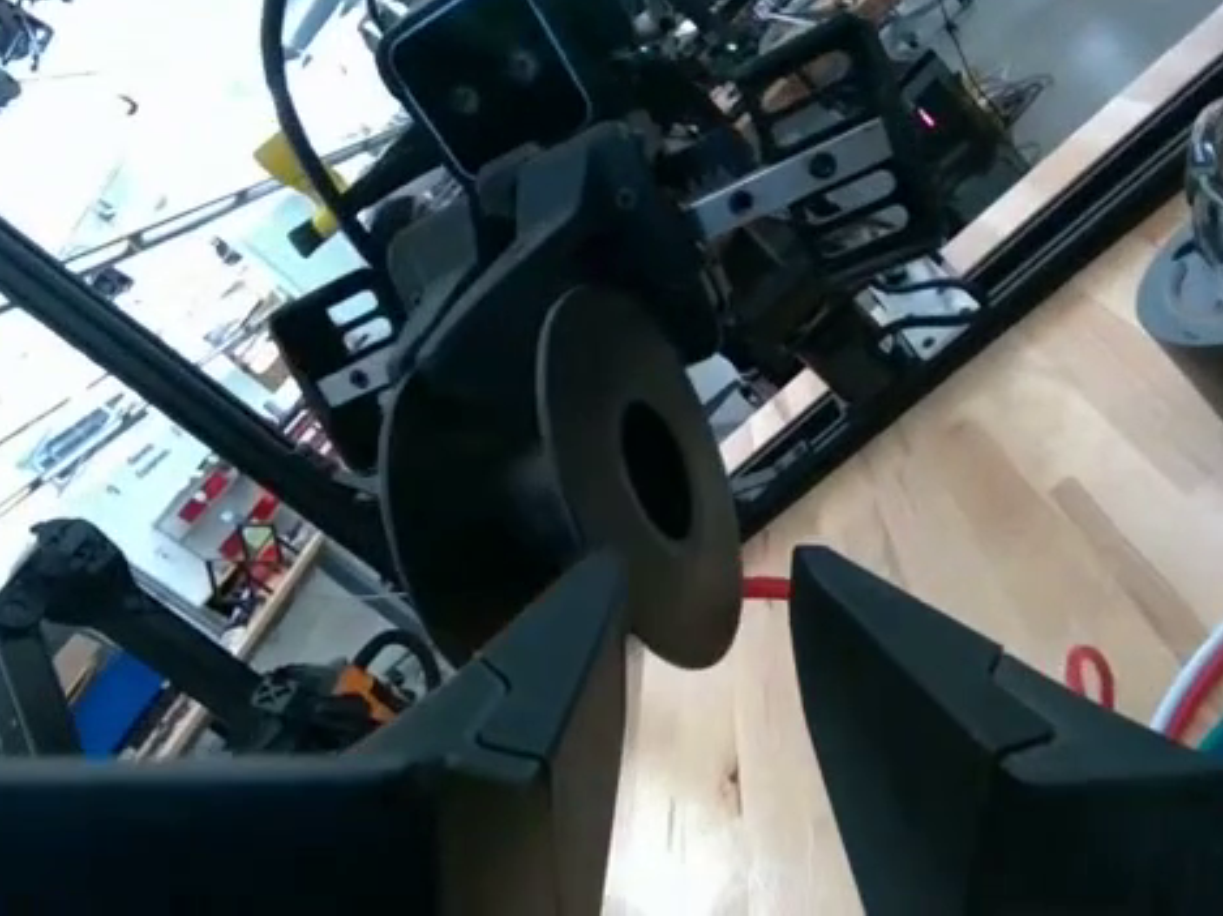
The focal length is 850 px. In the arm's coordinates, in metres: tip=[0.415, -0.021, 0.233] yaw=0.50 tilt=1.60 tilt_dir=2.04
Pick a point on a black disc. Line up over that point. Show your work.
Black disc: pixel (632, 450)
Going straight down, the gripper lands: below the picture
Offset right in the picture ≈ -0.005 m
Offset up in the picture ≈ 0.044 m
Picture right, in the arm's axes = (cos(yaw), sin(yaw)) = (cos(0.50), sin(0.50)) = (0.878, 0.479)
Picture up, in the arm's axes = (-sin(yaw), cos(yaw)) = (-0.479, 0.878)
Move = offset right × picture right + offset up × picture up = -0.005 × (0.878, 0.479) + 0.044 × (-0.479, 0.878) = (-0.025, 0.036) m
Goal = tip + move = (0.415, -0.021) + (-0.025, 0.036) = (0.390, 0.015) m
Distance to move = √((-0.025)² + 0.036²) = 0.044 m
Lined up before moving (within 0.02 m)? 0.044 ≥ 0.02, so no
